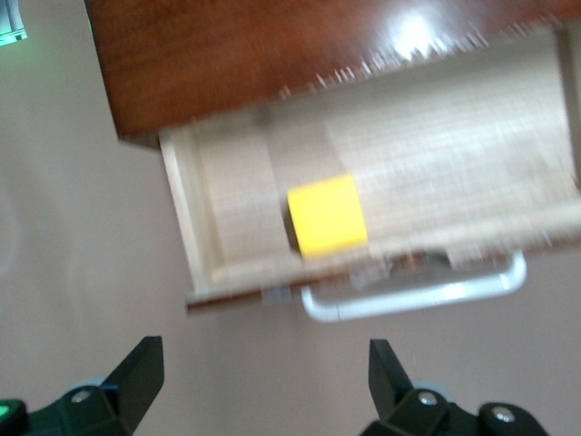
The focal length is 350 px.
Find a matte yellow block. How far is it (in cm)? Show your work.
Pixel: (325, 208)
Endpoints: (318, 182), (336, 251)
Apparent size = sqrt((336 - 318)^2 + (251 - 182)^2) = 71 px
Physical size ≈ 5.0 cm
Distance = focal length * physical size / apparent size = 350 * 5.0 / 71 = 24.6 cm
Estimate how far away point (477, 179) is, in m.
0.277
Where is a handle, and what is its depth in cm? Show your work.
Pixel: (497, 282)
Endpoints: (304, 307), (526, 270)
Apparent size = sqrt((526 - 304)^2 + (307 - 270)^2) = 225 px
Physical size ≈ 16.9 cm
Distance = focal length * physical size / apparent size = 350 * 16.9 / 225 = 26.3 cm
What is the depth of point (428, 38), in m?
0.193
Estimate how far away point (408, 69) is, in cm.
27.7
